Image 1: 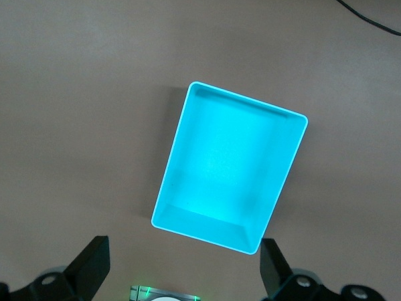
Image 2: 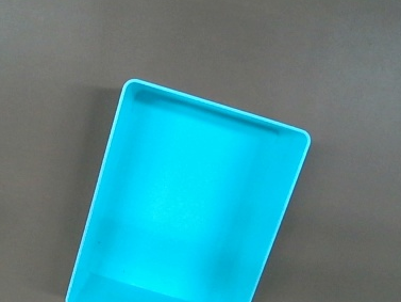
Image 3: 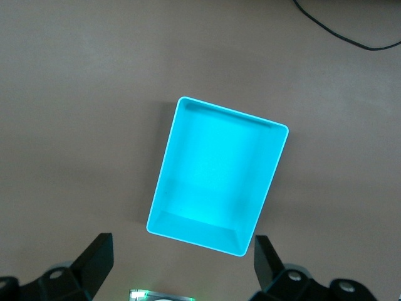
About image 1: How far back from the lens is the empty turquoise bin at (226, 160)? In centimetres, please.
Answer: Seen from the camera, the empty turquoise bin at (226, 160) lies at a depth of 62 cm.
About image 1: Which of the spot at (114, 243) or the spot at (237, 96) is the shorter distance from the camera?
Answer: Comparing the spot at (114, 243) and the spot at (237, 96), the smaller distance from the camera belongs to the spot at (237, 96).
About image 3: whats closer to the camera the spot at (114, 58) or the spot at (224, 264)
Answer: Comparing the spot at (114, 58) and the spot at (224, 264), the smaller distance from the camera belongs to the spot at (114, 58).
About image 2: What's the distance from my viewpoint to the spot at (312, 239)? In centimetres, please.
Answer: The spot at (312, 239) lies at roughly 65 cm from the camera.
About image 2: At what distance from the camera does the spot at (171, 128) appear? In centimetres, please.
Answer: The depth of the spot at (171, 128) is 60 cm.
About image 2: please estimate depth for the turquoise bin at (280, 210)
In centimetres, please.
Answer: The distance between the lens and the turquoise bin at (280, 210) is 53 cm.
